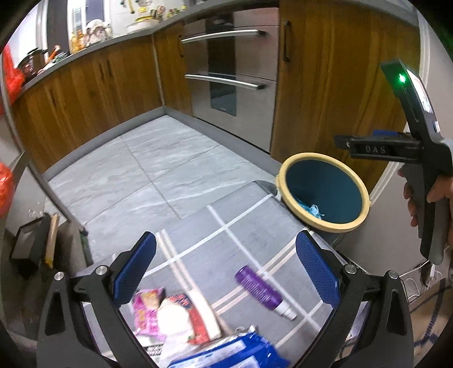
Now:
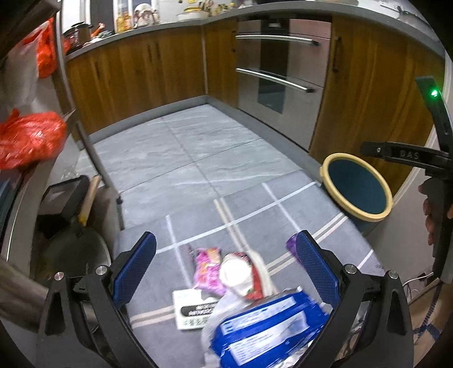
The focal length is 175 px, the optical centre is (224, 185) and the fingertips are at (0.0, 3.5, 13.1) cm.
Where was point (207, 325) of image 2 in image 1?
[160, 365]
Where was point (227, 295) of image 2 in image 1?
[169, 341]
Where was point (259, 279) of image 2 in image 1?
[203, 322]
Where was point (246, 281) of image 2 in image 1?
[182, 330]
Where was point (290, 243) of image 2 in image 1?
[239, 276]
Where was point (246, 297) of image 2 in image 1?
[188, 343]
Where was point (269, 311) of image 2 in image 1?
[215, 356]
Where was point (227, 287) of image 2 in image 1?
[166, 335]
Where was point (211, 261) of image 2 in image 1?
[147, 308]
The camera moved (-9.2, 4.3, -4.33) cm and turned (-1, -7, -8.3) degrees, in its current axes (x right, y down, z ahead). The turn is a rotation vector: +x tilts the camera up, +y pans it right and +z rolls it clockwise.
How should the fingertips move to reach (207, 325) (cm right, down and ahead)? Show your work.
Match in image 1: (160, 365)
Lens distortion: too large to triangulate
Depth by eye ~ 20.1 cm
Right of the camera ~ -2.6 cm
Down from the camera ~ 21.3 cm
Offset = (right, down, depth) - fingertips = (-2.6, 21.3, 20.1) - (0.0, 3.5, 13.1) = (-2.6, 17.8, 7.0) cm
Between the fingers? no
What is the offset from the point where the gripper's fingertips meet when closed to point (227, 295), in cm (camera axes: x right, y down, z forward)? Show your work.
Match in image 1: (169, 341)
Lens distortion: too large to triangulate
Depth by eye ~ 22.2 cm
Right of the camera ~ 0.5 cm
Down from the camera ~ 16.4 cm
Offset = (right, down, depth) - fingertips = (0.5, 16.4, 22.2) - (0.0, 3.5, 13.1) = (0.5, 12.9, 9.1) cm
Between the fingers? no
